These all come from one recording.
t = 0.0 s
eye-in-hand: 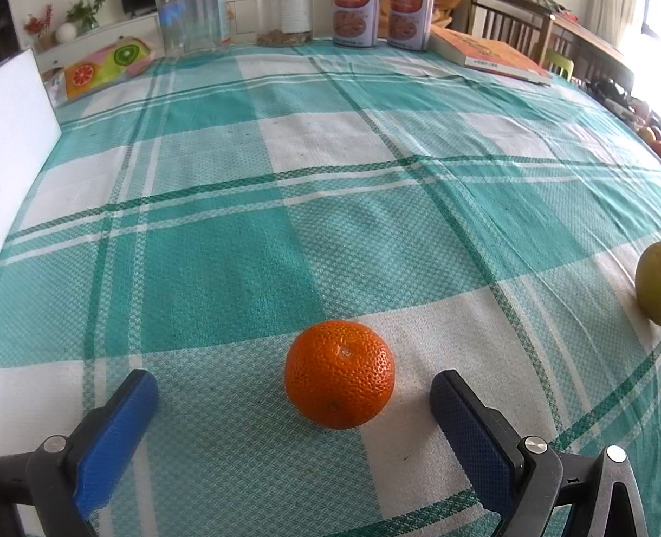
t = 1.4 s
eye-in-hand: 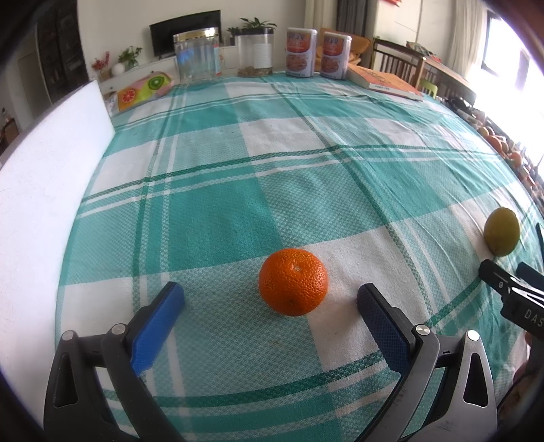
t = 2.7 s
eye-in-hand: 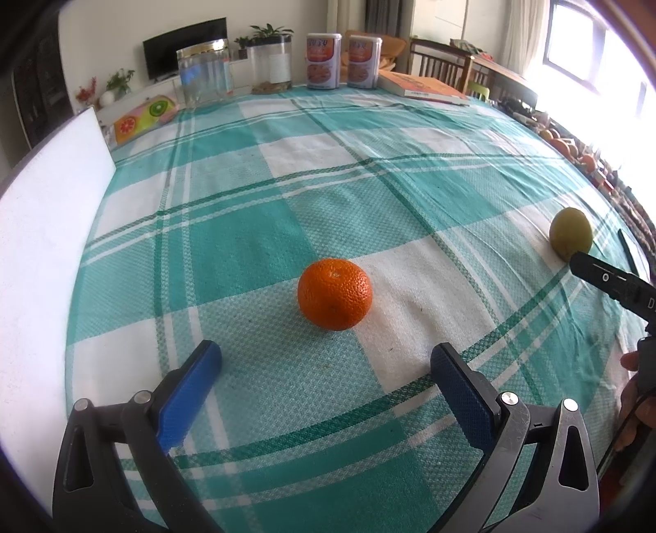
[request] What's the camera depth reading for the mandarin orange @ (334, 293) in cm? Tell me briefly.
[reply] Looks like 10.2 centimeters.
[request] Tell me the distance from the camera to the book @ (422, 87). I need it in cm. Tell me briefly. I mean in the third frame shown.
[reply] Depth: 39.7 centimeters.
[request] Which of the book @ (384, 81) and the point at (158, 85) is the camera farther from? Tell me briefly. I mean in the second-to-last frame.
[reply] I'd go with the book @ (384, 81).
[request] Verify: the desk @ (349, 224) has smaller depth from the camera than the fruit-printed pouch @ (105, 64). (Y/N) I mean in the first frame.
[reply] Y
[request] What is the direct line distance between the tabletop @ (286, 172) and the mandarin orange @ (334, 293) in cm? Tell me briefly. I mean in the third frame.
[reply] roughly 13.8 centimeters
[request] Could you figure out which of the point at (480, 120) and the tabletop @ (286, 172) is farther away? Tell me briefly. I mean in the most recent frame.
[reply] the point at (480, 120)
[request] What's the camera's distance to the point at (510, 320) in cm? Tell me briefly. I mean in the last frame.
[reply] Somewhere near 12.2 centimeters.
